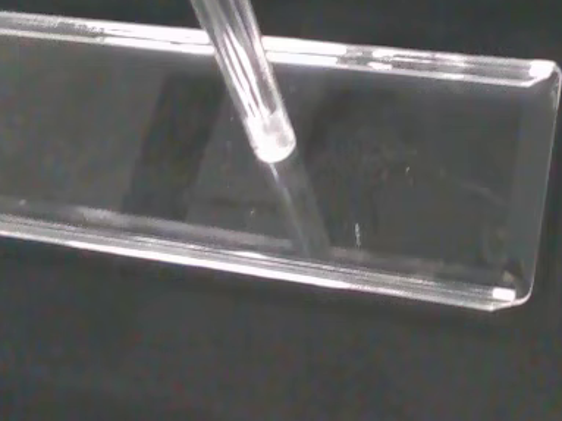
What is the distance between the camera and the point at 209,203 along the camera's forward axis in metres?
0.33

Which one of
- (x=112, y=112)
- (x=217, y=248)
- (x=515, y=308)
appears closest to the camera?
(x=515, y=308)

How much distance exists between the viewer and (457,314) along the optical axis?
0.29 metres

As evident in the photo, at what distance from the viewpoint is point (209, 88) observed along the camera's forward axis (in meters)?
0.35

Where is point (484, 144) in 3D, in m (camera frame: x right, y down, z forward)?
(0.073, -0.024, 0.319)

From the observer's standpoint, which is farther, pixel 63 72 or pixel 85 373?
pixel 63 72

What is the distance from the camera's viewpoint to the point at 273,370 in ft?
0.97

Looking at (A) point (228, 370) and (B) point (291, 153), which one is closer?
(A) point (228, 370)

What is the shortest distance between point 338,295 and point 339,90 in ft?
0.28

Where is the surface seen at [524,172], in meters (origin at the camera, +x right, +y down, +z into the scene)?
(0.085, -0.013, 0.311)

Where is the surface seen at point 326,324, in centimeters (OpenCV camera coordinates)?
(1.5, 3.9, 30.0)

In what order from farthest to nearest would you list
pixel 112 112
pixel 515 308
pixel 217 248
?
pixel 112 112
pixel 217 248
pixel 515 308

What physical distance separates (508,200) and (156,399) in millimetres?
137

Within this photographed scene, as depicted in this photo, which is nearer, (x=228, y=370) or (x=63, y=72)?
(x=228, y=370)

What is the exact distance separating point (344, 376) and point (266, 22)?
15.2cm

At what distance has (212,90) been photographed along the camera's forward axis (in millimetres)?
352

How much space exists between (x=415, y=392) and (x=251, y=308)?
63mm

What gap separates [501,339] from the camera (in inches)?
11.29

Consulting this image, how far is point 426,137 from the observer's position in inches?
12.78

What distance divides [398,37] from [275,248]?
0.10 m

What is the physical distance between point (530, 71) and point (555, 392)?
121 millimetres

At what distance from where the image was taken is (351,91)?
34.0cm

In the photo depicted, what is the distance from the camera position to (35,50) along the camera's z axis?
37.7cm
